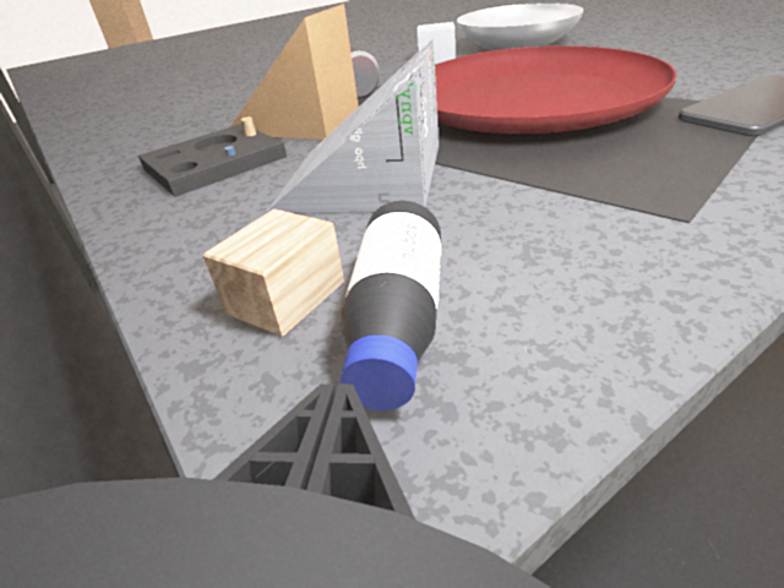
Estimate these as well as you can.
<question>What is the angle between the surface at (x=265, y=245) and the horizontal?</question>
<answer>roughly 0°</answer>
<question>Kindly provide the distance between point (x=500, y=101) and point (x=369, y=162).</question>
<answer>roughly 255 mm</answer>
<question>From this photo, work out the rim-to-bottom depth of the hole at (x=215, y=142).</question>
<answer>roughly 8 mm</answer>
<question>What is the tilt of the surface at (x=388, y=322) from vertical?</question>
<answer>roughly 65°</answer>
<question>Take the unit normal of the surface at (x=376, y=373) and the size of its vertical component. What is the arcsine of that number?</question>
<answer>roughly 0°</answer>
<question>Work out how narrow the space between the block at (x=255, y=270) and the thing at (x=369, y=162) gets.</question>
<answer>roughly 70 mm</answer>
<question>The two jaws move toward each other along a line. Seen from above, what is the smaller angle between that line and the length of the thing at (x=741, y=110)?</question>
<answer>roughly 34°</answer>
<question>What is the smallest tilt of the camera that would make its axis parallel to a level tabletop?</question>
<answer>roughly 36°</answer>
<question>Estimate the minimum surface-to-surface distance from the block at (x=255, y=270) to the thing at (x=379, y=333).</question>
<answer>roughly 14 mm</answer>
